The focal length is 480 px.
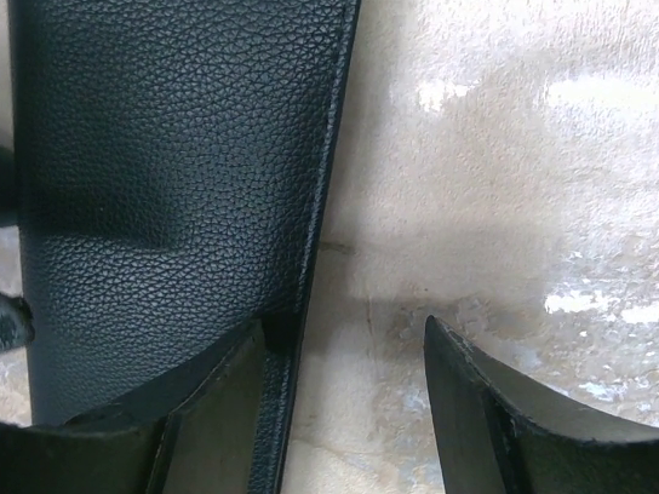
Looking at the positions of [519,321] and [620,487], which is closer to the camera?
[620,487]

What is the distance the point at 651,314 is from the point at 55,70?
19.2 cm

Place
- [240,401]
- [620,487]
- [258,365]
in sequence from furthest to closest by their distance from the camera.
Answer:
[258,365] → [240,401] → [620,487]

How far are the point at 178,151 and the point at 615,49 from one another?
124 mm

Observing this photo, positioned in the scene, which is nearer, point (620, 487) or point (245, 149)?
point (620, 487)

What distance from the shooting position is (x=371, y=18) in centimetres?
13.9

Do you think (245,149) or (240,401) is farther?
(245,149)

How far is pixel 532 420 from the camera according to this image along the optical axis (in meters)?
0.068

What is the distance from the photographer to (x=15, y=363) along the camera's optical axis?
0.720 ft

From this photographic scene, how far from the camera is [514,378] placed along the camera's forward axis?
0.301 ft

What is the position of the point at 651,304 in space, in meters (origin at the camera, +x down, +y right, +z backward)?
(0.017, 0.094, -0.133)

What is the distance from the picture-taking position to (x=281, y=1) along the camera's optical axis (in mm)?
131

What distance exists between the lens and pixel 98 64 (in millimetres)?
146

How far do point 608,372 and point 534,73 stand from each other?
0.092 metres

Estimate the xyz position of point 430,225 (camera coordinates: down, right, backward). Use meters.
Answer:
(-0.007, 0.032, -0.148)

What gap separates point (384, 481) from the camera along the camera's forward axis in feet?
0.574

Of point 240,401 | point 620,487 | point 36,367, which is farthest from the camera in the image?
point 36,367

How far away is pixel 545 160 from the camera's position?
0.133 metres

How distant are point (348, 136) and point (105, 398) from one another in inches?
5.02

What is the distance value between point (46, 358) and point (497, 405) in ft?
0.539

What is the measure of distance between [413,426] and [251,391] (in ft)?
0.240

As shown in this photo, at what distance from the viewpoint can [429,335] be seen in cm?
13.5

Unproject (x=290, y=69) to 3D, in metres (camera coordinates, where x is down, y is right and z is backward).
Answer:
(-0.049, -0.011, -0.134)
